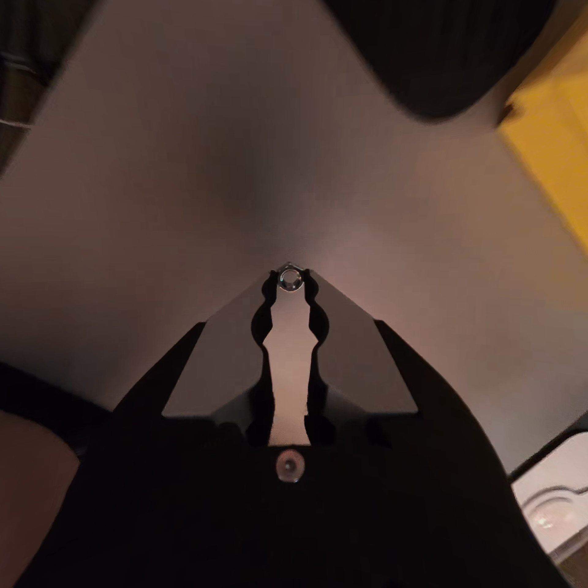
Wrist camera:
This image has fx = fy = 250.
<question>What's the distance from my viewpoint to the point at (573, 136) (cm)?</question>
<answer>The depth is 15.3 centimeters.</answer>
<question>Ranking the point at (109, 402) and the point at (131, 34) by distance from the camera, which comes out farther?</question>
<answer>I think the point at (109, 402).</answer>
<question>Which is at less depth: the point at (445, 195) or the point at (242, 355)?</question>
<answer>The point at (242, 355) is closest.</answer>
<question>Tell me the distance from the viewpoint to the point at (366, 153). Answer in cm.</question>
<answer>Close to 19.0 centimeters.</answer>
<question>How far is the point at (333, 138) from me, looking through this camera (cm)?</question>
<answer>18.5 centimeters, roughly.</answer>
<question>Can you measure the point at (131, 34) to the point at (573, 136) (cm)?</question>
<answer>28.4 centimeters or so.</answer>
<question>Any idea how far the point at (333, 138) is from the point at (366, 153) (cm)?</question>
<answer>2.8 centimeters or so.</answer>
